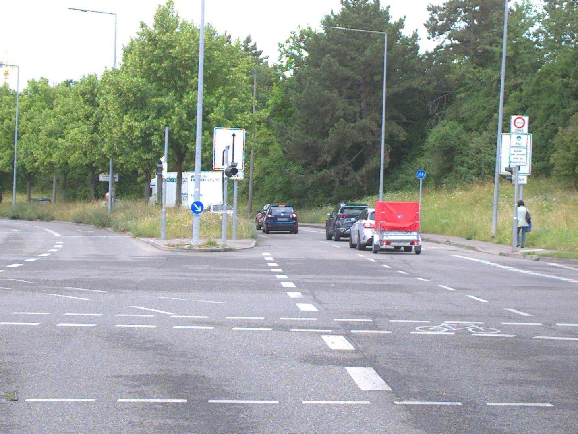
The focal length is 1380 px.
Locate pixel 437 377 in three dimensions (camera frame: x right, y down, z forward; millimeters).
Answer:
(1287, 1380, 12007)

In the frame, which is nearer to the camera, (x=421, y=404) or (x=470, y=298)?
(x=421, y=404)

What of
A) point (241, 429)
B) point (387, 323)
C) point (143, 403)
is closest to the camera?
point (241, 429)

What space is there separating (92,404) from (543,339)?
22.5ft

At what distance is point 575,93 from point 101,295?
61.2 meters

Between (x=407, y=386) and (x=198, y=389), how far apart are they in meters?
1.80

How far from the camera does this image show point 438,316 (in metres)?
19.0

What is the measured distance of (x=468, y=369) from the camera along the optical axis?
492 inches

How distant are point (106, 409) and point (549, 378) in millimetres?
4160

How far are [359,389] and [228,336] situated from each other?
4.46 metres

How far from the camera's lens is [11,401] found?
10283 mm

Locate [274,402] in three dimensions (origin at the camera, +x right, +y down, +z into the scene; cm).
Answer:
(-11, 139, 1037)

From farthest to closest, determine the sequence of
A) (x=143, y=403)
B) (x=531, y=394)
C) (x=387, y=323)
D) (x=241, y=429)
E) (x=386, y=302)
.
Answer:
(x=386, y=302)
(x=387, y=323)
(x=531, y=394)
(x=143, y=403)
(x=241, y=429)

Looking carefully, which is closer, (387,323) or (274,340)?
(274,340)

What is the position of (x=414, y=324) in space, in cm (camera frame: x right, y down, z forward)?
(160, 135, 1759)

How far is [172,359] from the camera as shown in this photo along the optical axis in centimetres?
1288

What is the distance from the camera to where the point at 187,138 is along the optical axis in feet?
210

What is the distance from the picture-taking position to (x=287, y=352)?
45.3ft

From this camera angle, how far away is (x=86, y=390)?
1090 centimetres

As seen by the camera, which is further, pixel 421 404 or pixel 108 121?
pixel 108 121

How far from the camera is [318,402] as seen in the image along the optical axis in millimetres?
10430

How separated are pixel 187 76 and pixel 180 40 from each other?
1665 millimetres

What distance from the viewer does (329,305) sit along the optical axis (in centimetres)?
2083
